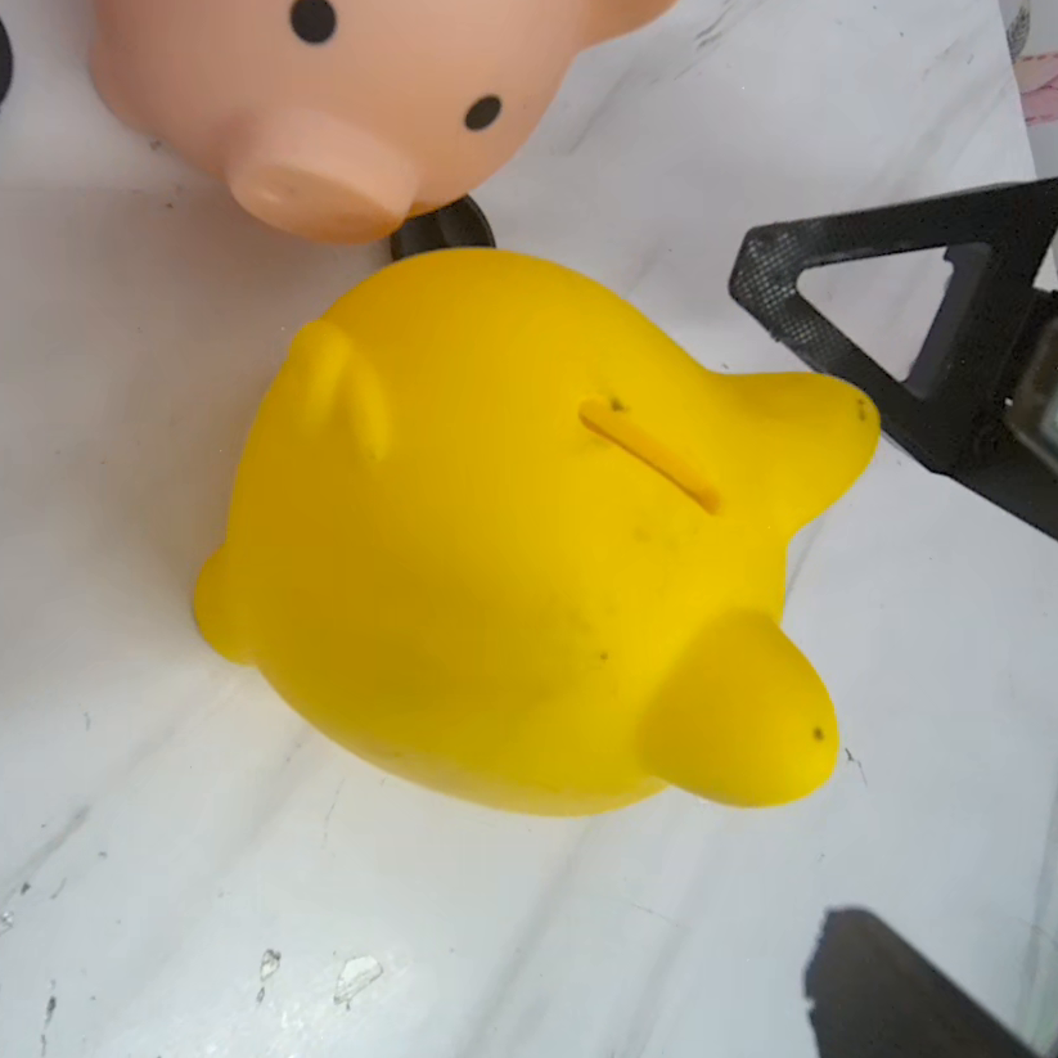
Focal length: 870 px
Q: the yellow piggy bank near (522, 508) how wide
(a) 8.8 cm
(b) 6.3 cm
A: (a) 8.8 cm
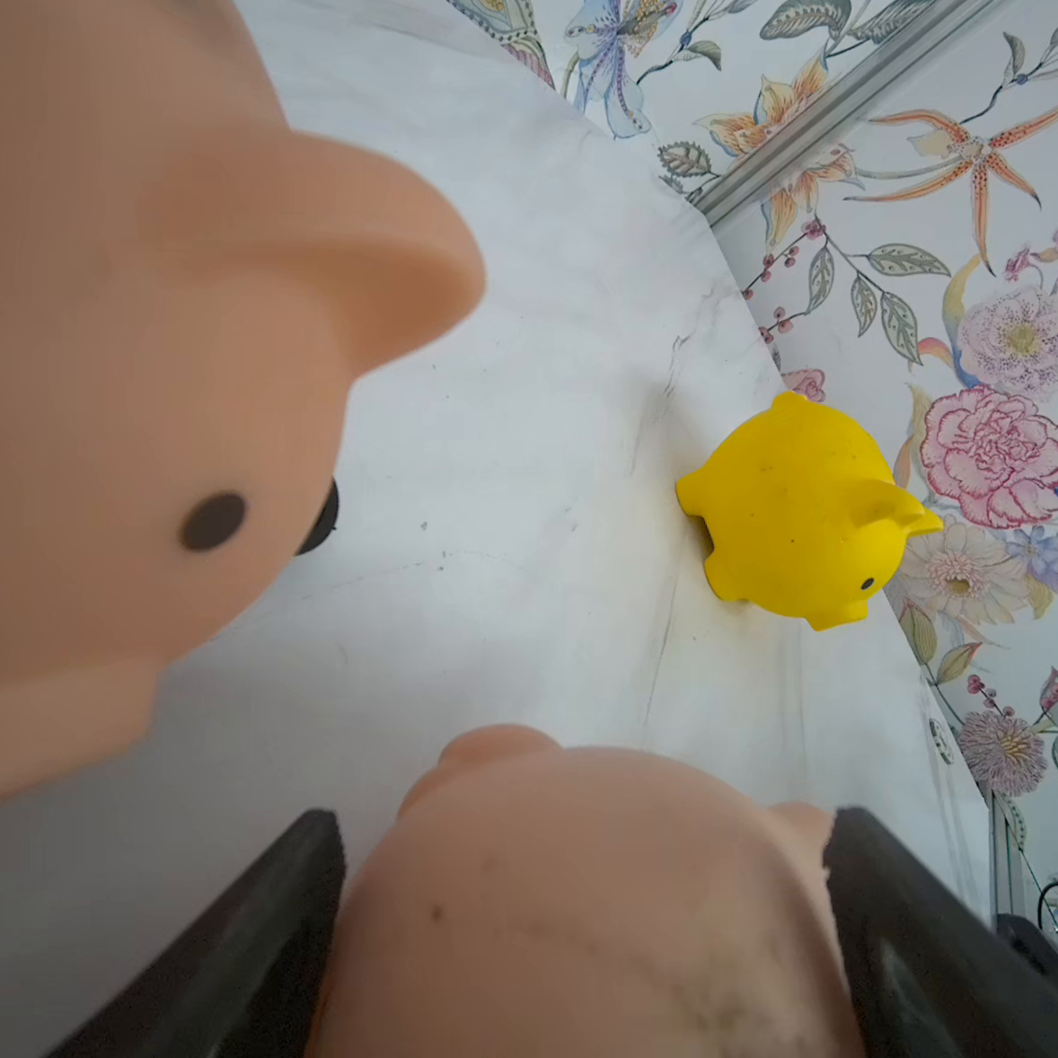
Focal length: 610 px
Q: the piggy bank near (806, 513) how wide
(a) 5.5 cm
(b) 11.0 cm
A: (b) 11.0 cm
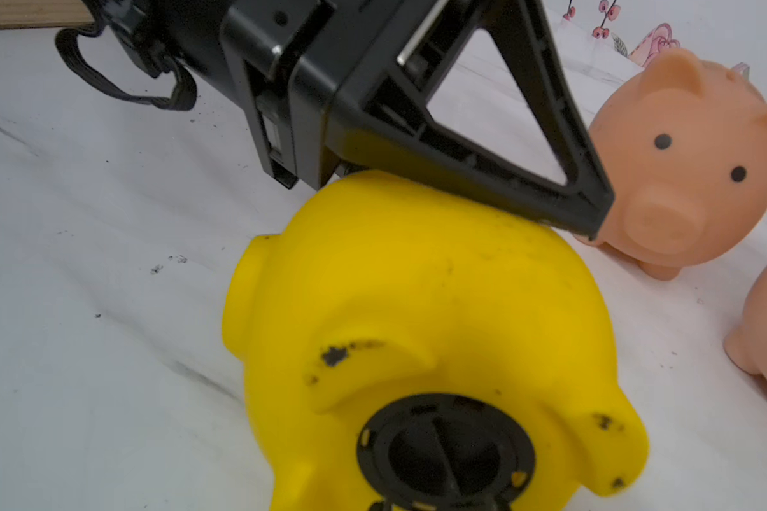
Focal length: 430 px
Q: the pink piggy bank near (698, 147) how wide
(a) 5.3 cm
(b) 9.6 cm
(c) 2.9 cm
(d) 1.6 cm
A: (b) 9.6 cm
